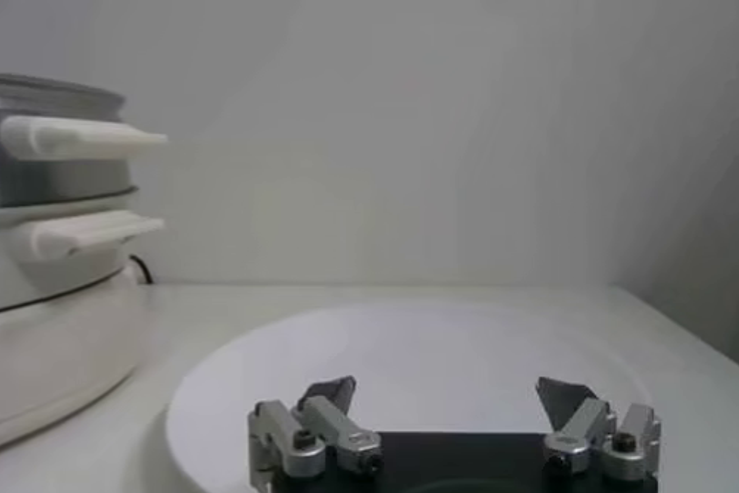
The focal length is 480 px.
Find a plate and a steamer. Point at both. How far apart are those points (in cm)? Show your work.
Plate: pixel (420, 353), depth ≈ 43.7 cm
Steamer: pixel (21, 149), depth ≈ 27.1 cm
Gap in the image plane ≈ 26.6 cm
Depth gap = 43.7 - 27.1 = 16.6 cm
Distance = √(gap in the image plane² + depth gap²) = √(26.6² + 16.6²) = 31.4 cm
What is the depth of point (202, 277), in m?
0.669
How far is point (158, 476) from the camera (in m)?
0.284
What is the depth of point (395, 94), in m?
0.612
